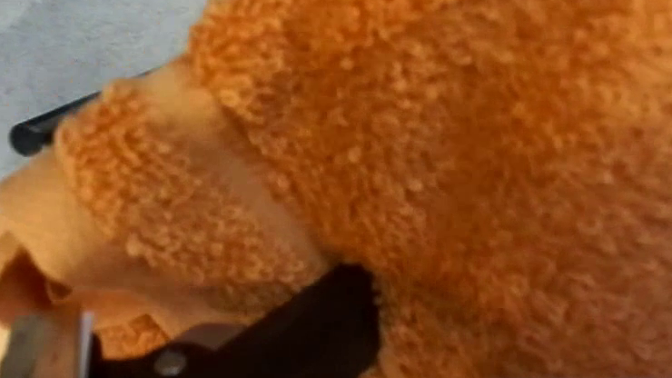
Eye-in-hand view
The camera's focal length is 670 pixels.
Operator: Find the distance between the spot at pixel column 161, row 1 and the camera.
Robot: Around 0.729 metres.
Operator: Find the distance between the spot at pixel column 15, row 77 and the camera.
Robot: Around 0.789 metres.
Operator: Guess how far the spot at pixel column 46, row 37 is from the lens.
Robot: Around 0.765 metres.
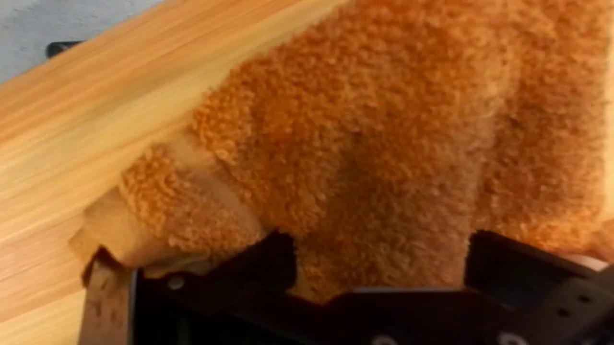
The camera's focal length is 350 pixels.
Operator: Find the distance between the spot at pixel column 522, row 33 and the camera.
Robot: Around 0.099 metres.
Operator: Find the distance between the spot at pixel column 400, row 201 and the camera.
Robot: Around 0.112 metres.
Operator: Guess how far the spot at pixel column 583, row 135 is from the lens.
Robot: Around 0.105 metres.
